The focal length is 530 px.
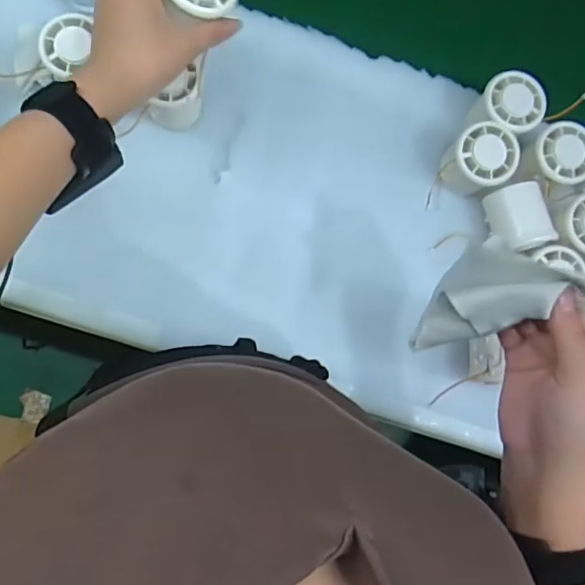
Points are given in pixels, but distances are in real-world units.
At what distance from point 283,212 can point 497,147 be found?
19.8 cm

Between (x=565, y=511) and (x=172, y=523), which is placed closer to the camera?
(x=172, y=523)

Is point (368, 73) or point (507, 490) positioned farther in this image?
point (368, 73)

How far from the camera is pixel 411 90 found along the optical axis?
0.523m

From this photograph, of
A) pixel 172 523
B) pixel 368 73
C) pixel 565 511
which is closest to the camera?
pixel 172 523

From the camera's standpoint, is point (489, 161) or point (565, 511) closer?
point (565, 511)

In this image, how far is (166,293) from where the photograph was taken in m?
0.477

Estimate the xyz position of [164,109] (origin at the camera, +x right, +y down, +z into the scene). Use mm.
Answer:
(-108, -155, 450)

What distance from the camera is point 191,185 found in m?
0.486

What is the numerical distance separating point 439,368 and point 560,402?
19.4 cm

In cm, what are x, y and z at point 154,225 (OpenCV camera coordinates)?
(-12.4, -6.0, 47.8)

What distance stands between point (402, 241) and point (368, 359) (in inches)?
4.64

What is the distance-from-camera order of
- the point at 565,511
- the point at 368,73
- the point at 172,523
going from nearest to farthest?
the point at 172,523 < the point at 565,511 < the point at 368,73

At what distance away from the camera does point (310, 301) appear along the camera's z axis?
49.6cm

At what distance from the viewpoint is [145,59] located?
1.113 ft

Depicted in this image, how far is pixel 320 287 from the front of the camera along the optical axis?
19.61 inches

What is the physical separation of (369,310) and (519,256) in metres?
0.212

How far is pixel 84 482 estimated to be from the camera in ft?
0.530

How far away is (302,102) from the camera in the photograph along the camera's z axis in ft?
1.643

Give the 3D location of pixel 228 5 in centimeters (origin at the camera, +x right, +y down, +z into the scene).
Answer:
(-4.5, -20.2, 37.4)

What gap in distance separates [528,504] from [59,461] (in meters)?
0.265

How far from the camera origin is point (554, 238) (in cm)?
47.4

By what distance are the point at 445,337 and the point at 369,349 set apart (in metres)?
0.155
